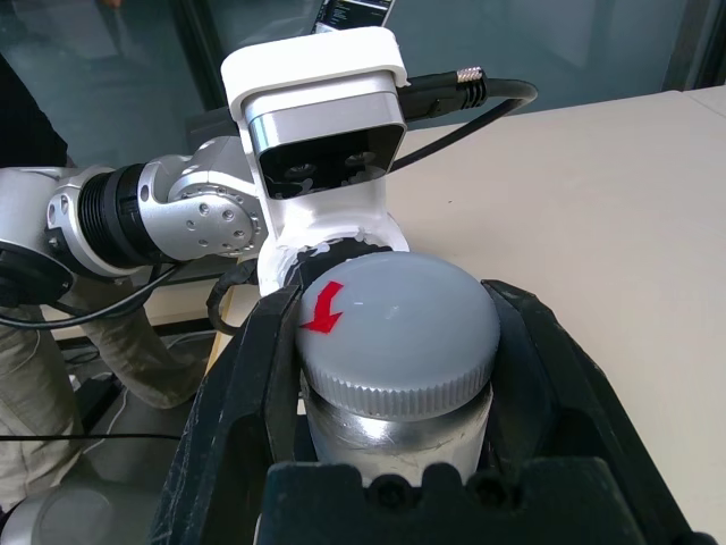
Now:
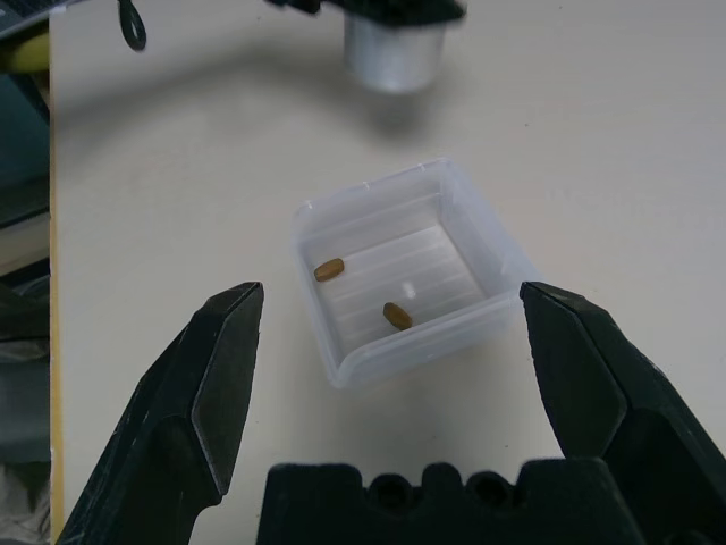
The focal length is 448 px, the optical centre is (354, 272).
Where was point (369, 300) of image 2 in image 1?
out of view
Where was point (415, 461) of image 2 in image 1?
out of view
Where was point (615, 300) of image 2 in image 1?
out of view
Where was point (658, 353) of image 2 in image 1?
out of view
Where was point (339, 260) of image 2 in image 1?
out of view
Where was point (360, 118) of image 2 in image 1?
hidden
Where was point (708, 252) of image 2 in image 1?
out of view
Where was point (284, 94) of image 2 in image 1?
hidden
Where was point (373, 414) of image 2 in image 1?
out of view
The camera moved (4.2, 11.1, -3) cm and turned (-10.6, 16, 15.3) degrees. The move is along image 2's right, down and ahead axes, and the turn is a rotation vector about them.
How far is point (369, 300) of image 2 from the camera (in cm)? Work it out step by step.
Same point in image 1: out of view, so can't triangulate
Depth by eye ≈ 25.0 cm
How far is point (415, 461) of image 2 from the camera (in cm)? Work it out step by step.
Same point in image 1: out of view, so can't triangulate
Depth by eye ≈ 19.8 cm
